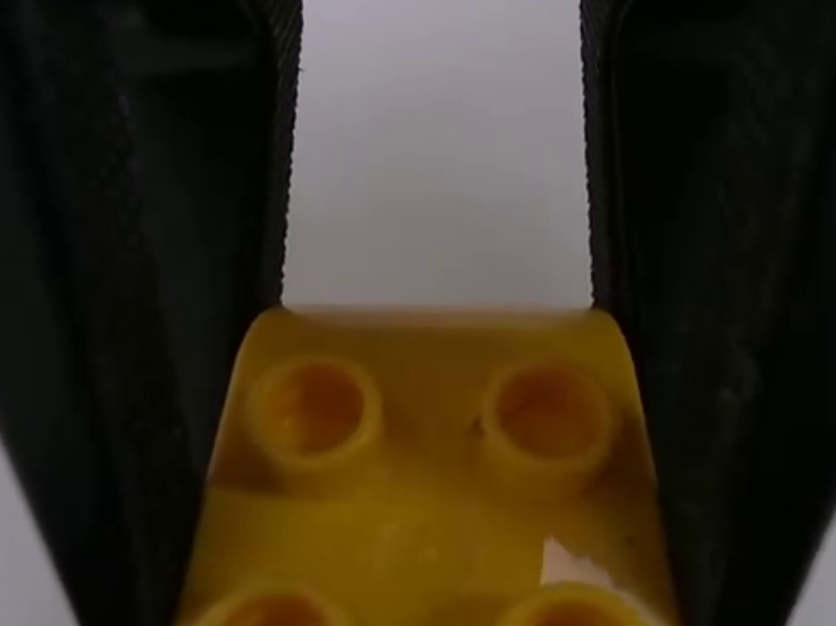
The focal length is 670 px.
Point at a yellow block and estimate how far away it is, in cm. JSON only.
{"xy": [348, 555], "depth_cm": 5.8}
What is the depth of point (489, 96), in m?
0.192
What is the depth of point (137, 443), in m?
0.056
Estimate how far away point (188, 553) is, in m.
0.063
